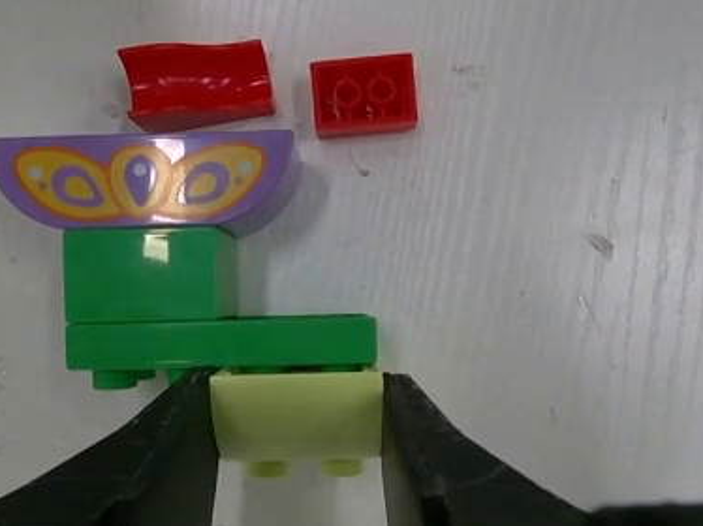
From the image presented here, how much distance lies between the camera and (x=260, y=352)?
0.145 metres

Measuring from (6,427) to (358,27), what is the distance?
0.434 ft

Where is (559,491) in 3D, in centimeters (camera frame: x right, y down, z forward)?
(5.1, 5.6, 17.8)

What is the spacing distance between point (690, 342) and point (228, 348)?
0.112 m

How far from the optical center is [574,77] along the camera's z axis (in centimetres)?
18.3

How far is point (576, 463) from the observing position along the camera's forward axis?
178mm

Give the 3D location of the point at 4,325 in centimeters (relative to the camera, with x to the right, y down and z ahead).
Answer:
(-8.7, 1.6, 18.0)

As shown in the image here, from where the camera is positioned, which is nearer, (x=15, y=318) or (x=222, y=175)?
(x=222, y=175)

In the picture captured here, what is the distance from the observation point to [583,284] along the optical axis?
180 mm

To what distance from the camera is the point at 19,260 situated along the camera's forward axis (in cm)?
18.1

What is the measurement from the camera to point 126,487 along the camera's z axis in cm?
8.5

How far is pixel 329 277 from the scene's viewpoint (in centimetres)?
18.1

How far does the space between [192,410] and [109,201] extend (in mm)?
52

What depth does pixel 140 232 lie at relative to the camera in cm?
14.8

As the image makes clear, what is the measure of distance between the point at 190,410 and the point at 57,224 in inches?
2.15

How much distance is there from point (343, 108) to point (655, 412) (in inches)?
4.13

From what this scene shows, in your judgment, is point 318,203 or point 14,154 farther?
point 318,203

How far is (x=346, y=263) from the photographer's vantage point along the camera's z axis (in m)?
0.181

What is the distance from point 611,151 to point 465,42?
0.044m

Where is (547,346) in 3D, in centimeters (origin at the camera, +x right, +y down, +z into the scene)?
(4.8, 2.1, 18.0)

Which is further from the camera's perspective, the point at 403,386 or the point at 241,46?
the point at 241,46
